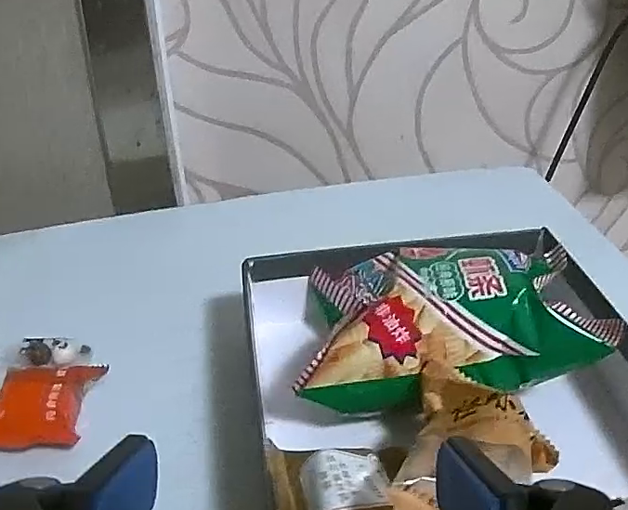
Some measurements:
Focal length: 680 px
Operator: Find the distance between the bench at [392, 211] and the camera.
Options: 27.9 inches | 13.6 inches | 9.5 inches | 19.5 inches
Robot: 19.5 inches
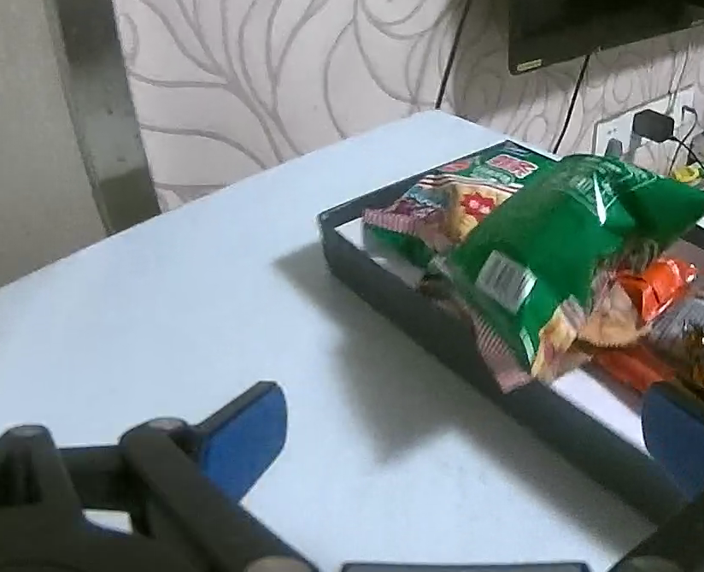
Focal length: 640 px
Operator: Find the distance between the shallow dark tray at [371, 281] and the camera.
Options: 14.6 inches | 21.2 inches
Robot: 14.6 inches
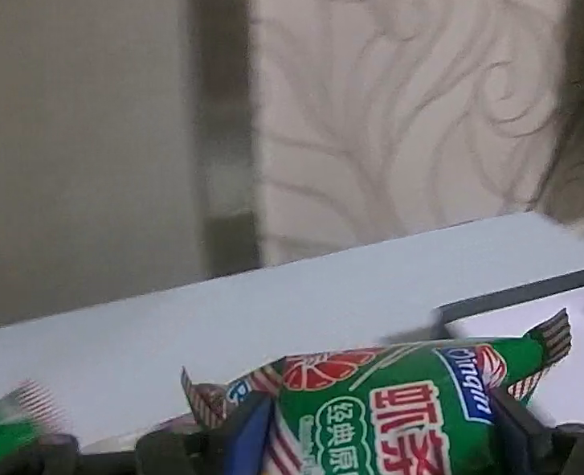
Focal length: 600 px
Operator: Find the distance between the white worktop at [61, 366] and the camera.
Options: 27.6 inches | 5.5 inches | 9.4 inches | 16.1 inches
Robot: 16.1 inches
